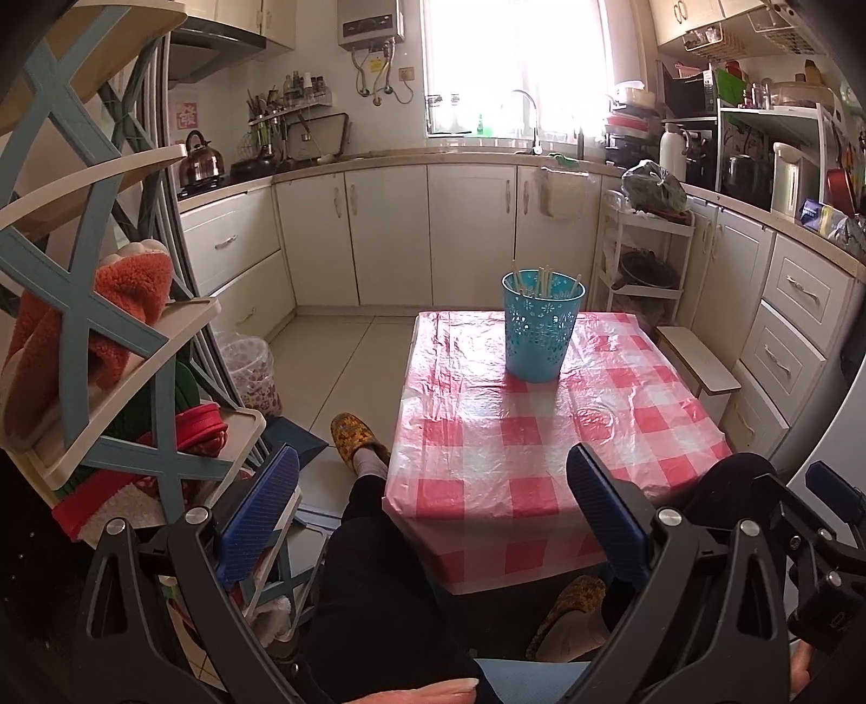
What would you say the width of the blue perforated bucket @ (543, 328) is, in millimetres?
Around 112 mm

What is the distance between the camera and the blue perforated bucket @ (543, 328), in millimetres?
Around 479 mm

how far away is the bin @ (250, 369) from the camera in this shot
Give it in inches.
Around 36.5 in

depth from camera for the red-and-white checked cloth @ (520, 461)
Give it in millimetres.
Around 406 mm

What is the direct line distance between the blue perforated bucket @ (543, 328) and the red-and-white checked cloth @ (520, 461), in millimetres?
Around 198 mm

